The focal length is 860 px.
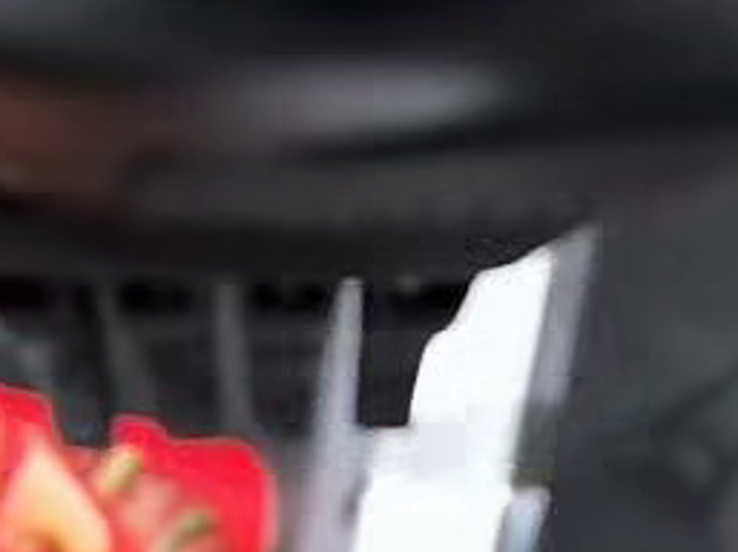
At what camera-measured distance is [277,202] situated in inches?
2.64

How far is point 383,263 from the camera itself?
0.264ft

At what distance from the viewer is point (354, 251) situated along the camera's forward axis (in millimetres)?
78

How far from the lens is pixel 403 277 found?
0.292 feet

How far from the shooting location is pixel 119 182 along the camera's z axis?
0.064 m

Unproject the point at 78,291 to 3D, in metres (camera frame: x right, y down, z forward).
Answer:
(-0.030, 0.002, 0.088)

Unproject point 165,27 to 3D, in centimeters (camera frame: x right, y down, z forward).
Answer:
(-1.2, -1.4, 5.4)

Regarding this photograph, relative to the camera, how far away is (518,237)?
75mm

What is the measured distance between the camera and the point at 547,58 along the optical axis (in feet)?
0.190

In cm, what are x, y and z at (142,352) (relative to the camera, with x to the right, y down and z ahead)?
(-2.8, 0.9, 10.4)

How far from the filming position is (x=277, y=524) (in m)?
0.292

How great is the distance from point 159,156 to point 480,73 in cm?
2.2

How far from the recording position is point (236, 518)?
0.281m
